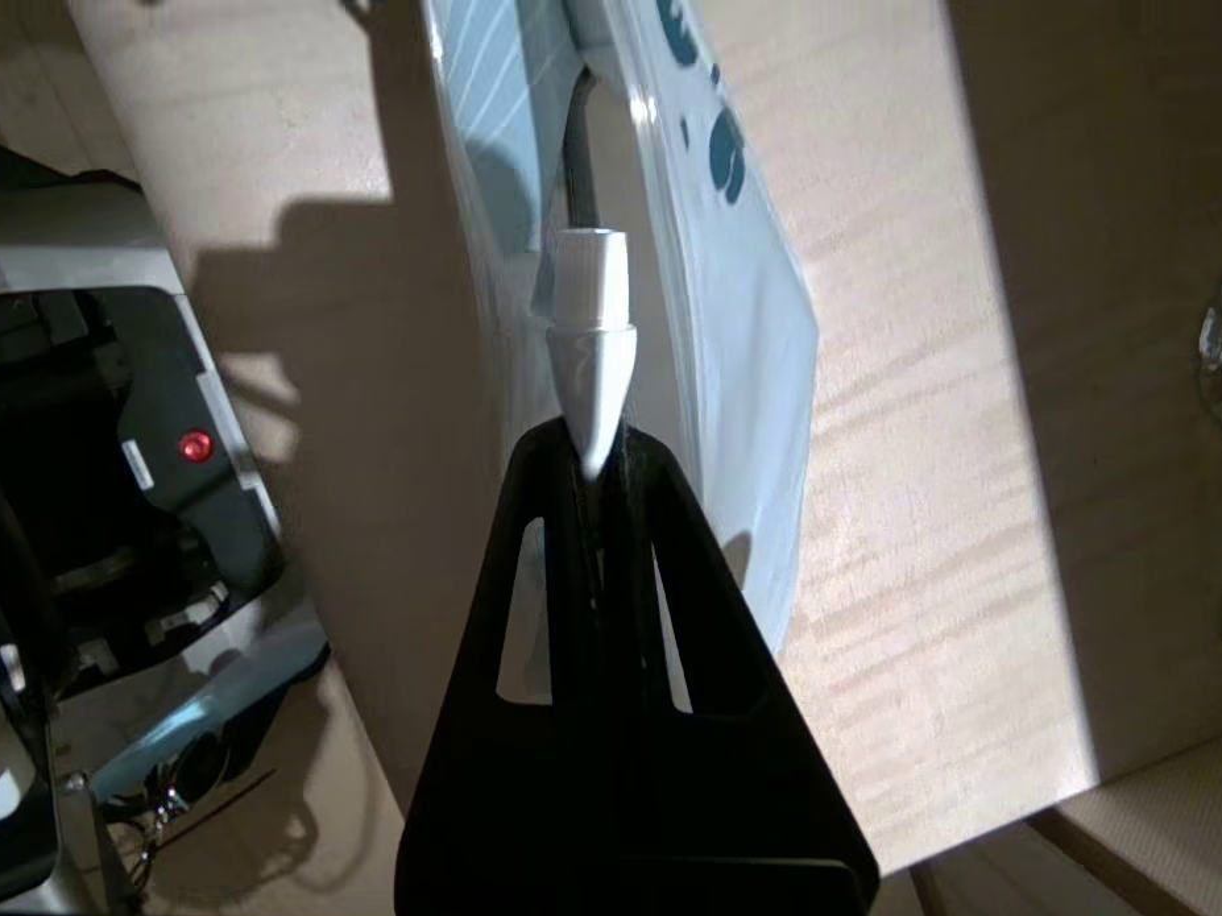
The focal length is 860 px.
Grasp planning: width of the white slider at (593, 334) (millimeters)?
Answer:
11 millimeters
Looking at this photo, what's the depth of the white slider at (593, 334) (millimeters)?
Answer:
107 millimeters
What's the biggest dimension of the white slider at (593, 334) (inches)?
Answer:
1.2 inches
